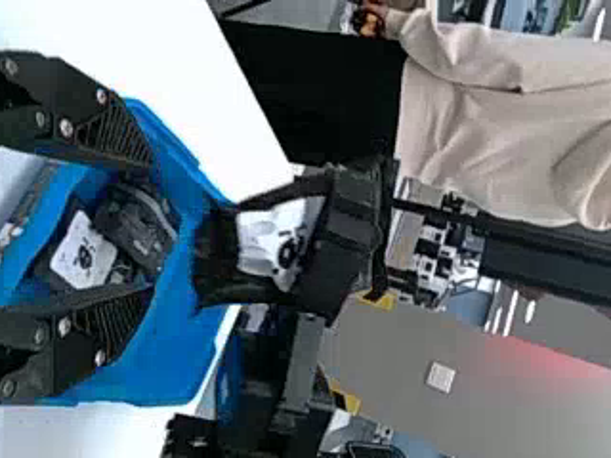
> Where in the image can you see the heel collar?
heel collar not found
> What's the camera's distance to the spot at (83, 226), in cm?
35
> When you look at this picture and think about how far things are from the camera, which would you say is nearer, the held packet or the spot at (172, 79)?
held packet
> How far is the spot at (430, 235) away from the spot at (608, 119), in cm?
780
